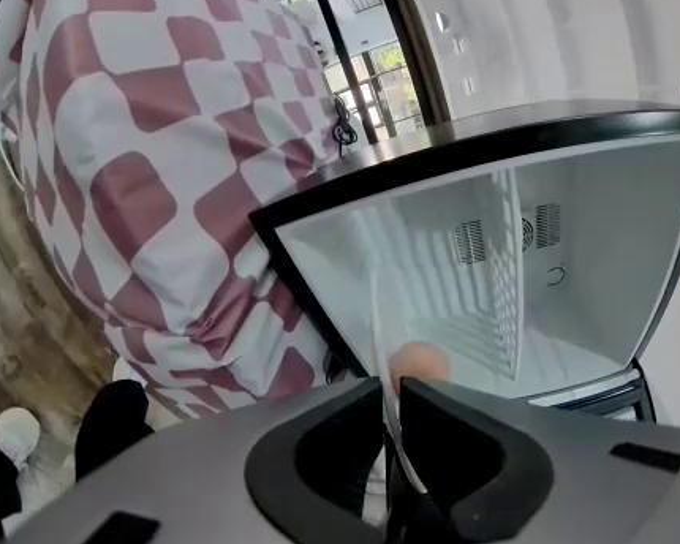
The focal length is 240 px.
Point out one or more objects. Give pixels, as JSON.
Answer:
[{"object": "plate", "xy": [386, 374]}, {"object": "egg", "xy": [424, 362]}]

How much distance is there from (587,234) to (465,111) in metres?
0.548

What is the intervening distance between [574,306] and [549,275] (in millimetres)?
83

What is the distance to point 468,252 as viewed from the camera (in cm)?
39.8

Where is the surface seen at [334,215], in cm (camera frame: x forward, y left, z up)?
(20.2, 0.5, 4.8)

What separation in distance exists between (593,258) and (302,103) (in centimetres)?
60.0

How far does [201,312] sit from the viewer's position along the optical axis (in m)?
0.196

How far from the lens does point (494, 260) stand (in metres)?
0.324

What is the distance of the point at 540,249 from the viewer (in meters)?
0.345

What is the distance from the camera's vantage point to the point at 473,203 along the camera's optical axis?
344mm

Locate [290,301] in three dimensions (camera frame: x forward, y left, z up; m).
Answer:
(0.288, 0.060, -0.035)

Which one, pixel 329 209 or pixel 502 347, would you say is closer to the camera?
pixel 329 209

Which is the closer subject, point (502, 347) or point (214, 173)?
point (214, 173)

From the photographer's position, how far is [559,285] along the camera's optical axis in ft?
1.199

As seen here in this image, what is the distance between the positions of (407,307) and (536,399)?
313 millimetres

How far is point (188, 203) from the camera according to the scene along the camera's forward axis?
0.653 ft

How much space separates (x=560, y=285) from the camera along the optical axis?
0.364 meters
